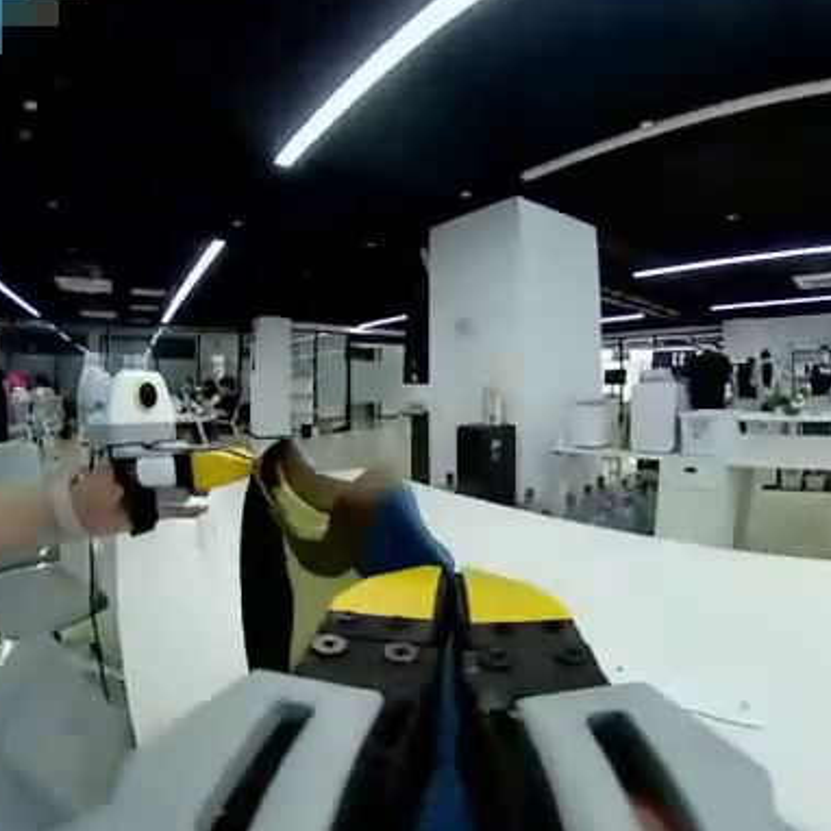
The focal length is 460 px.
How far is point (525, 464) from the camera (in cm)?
294.7
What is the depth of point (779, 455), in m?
2.014
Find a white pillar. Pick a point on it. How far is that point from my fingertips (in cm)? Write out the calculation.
Where the fingertips would meet: at (482, 541), depth ≈ 12.8 cm
White pillar: at (514, 264), depth ≈ 314.6 cm
Forward = object depth - fingertip depth = 314.6 - 12.8 = 301.8 cm
Right of the fingertips ≈ 48.0 cm
Down from the fingertips ≈ -68.3 cm
Total distance = sqrt(forward^2 + right^2 + down^2) = sqrt(301.8^2 + 48.0^2 + (-68.3)^2) = 313.1 cm
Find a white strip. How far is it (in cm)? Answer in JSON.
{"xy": [808, 296], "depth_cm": 478.4}
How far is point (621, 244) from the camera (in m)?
4.511
